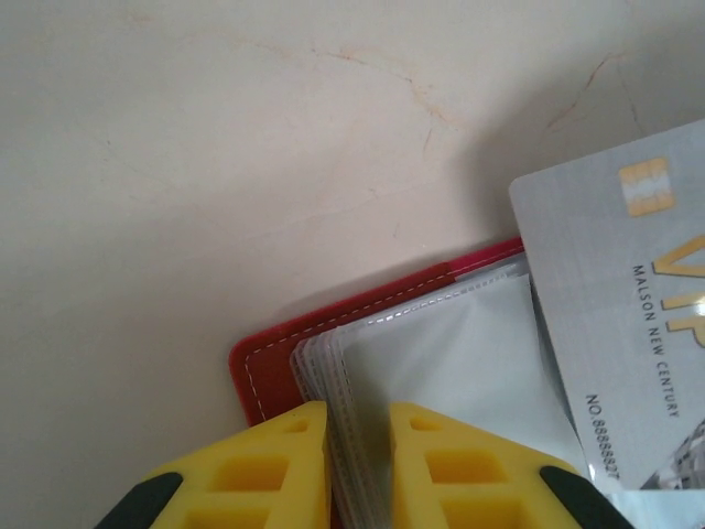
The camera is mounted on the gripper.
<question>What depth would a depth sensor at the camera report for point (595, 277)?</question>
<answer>Point (595, 277) sits about 10 centimeters away.</answer>
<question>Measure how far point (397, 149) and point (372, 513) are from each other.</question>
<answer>About 9 centimeters, straight-line.</answer>
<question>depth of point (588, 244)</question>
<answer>Point (588, 244) sits about 10 centimeters away.</answer>
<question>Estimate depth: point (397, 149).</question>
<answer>About 11 centimeters.</answer>
